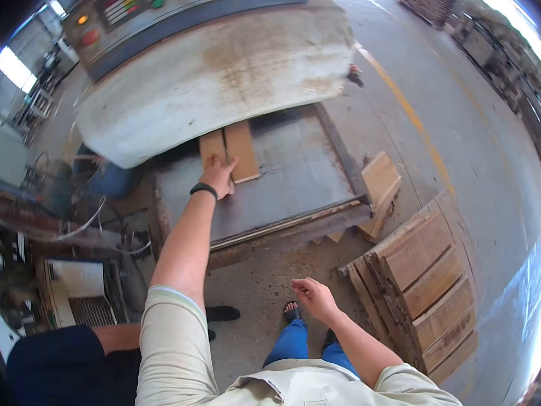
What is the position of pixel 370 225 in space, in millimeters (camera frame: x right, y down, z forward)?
(646, 142, 1232)

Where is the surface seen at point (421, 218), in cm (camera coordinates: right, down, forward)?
(91.9, 8.0, 102.2)

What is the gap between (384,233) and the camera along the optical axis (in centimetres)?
134.0

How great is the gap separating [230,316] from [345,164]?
4.079 feet

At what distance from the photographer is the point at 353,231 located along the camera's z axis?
50.96 inches

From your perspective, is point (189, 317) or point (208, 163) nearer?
point (189, 317)

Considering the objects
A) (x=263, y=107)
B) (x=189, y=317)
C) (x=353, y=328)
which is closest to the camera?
(x=189, y=317)

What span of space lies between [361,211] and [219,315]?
122.1cm

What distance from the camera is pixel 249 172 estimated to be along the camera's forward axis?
2.045 ft

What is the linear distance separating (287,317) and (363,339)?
98.1 cm

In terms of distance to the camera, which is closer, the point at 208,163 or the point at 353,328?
the point at 353,328

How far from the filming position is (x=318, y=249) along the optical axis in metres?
1.359

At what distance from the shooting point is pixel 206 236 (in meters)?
0.399

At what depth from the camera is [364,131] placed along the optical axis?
154.3 centimetres

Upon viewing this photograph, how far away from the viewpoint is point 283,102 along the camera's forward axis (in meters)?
0.552

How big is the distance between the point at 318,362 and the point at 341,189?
569mm

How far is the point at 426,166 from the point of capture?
1.450m

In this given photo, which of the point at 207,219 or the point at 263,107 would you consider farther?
the point at 263,107

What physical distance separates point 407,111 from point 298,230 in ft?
6.152

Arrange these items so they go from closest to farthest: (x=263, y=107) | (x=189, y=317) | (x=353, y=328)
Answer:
(x=189, y=317) → (x=353, y=328) → (x=263, y=107)

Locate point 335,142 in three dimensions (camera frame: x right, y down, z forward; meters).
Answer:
(0.206, -0.195, 0.627)

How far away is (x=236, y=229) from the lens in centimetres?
58.2

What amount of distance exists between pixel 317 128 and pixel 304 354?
875mm
